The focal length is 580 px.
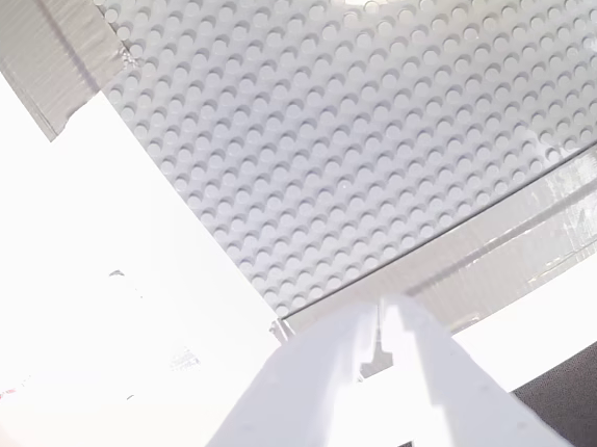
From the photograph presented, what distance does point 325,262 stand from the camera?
0.707 feet

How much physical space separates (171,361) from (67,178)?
0.308ft

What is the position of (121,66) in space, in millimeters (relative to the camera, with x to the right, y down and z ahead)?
(-62, -53, 179)

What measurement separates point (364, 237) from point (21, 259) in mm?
147

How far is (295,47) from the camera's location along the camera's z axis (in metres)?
0.178

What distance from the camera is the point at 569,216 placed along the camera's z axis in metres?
0.205

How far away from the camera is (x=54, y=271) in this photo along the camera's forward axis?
0.221 metres

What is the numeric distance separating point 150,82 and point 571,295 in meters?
0.192

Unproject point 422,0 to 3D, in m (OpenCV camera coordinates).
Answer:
(0.040, -0.072, 0.169)

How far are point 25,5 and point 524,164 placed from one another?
0.643ft

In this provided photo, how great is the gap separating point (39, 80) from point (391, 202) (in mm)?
140

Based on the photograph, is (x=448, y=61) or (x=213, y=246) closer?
(x=448, y=61)

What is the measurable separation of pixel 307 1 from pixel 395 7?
2.9 cm

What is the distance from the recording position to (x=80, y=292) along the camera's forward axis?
226 millimetres

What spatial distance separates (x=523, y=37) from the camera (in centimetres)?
17.3

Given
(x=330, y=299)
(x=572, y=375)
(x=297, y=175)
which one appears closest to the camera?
(x=297, y=175)

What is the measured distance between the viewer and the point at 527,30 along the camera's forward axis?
17.3cm

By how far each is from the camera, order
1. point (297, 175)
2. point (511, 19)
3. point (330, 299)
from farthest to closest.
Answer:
point (330, 299) > point (297, 175) > point (511, 19)

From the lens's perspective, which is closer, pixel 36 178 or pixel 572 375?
pixel 36 178

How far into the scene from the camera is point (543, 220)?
0.676ft

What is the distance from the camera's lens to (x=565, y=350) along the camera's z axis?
23.6 centimetres

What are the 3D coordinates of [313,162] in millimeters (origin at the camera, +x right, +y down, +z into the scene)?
(5, -21, 197)
